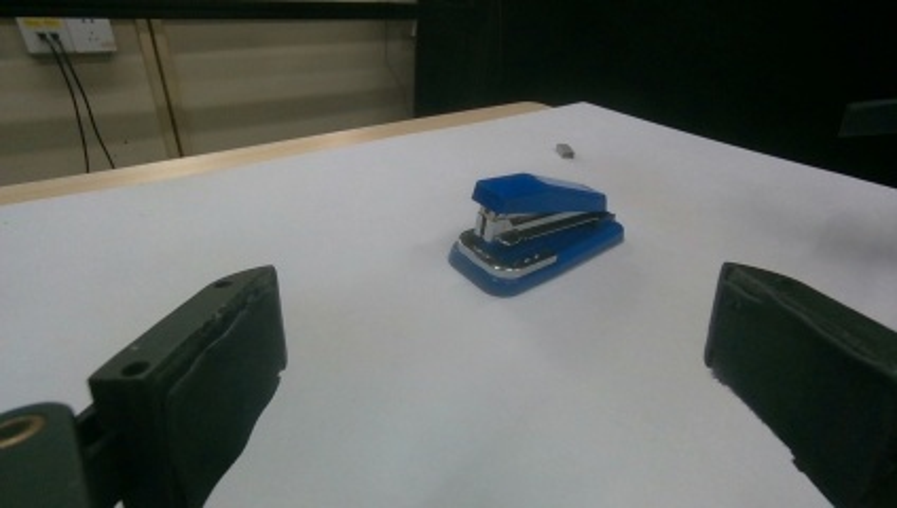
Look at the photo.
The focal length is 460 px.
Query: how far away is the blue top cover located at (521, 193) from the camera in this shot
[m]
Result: Somewhere near 0.270 m.
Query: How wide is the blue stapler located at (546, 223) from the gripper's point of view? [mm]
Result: It's about 70 mm across.
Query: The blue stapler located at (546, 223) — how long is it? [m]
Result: Looks like 0.107 m.
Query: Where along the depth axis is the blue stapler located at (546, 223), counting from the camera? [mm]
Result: Close to 301 mm.
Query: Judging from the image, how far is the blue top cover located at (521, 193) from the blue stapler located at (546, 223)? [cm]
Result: 4.1 cm
